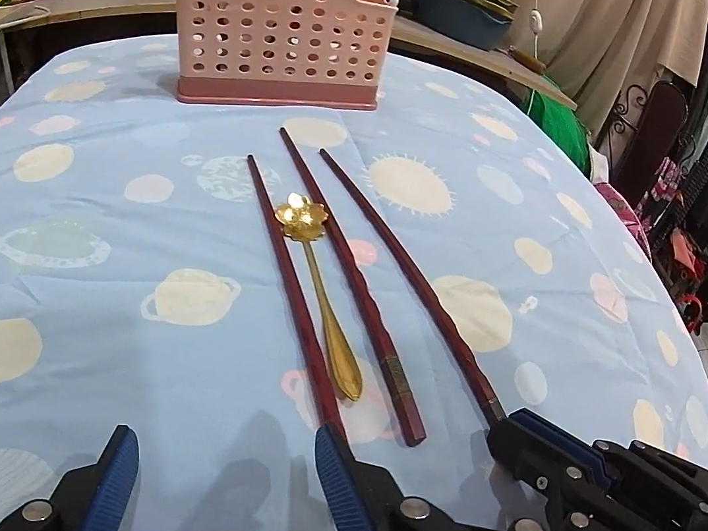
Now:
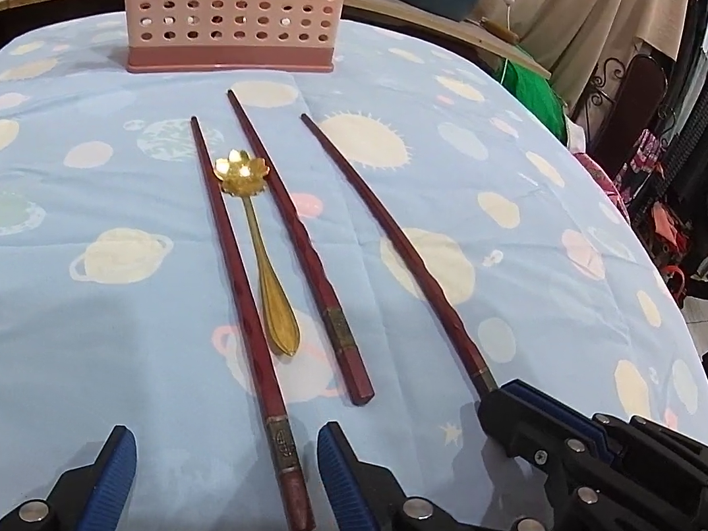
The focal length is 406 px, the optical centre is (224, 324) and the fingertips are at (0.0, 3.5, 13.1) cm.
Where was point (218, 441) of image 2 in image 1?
[287, 477]
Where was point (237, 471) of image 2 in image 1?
[304, 505]
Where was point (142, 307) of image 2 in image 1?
[215, 349]
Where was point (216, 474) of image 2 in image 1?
[285, 507]
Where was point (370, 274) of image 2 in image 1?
[420, 322]
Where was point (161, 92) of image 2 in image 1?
[214, 126]
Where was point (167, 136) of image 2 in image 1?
[225, 174]
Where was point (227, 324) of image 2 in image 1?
[295, 369]
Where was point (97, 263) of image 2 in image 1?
[168, 303]
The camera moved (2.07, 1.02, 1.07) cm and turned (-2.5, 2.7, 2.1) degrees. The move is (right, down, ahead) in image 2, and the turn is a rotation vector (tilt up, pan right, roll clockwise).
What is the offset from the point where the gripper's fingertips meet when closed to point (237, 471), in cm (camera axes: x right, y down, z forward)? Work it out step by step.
In image 1: (304, 505)
Lens distortion: too large to triangulate
Estimated depth ≈ 12.6 cm
Right of the camera ≈ 0.4 cm
Down from the camera ≈ 4.8 cm
From the fingertips = (right, down, depth) − fingertips = (0.4, 4.8, 12.6) − (0.0, 3.5, 13.1) = (0.4, 1.3, -0.5) cm
Between the fingers? maybe
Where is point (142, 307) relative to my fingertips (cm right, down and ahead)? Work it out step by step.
In image 1: (215, 349)
Lens distortion: small
Without the rotation = (215, 349) rotated by (2.5, -2.7, -2.1) degrees = (196, 332)
Disparity in x = 196 − 142 = 54 px
Pixels from centre = 196 − 224 = -28 px
Depth = (focal length × move right − pixels from centre × move ahead) / disparity = (406 × 2.07 − (-28) × 1.07) / 54 = (840.42 − (-29.96)) / 54 = 870.38 / 54 = 16.1 cm
Right of the camera = (x − centre x) × depth / focal length = (142 − 224) × 16.1 / 406 = -3.3 cm
Down from the camera = (y − centre y) × depth / focal length = (307 − 324) × 16.1 / 406 = -0.7 cm
From the fingertips = (right, down, depth) − fingertips = (-3.3, -0.7, 16.1) − (0.0, 3.5, 13.1) = (-3.3, -4.2, 3.0) cm
Between the fingers? no
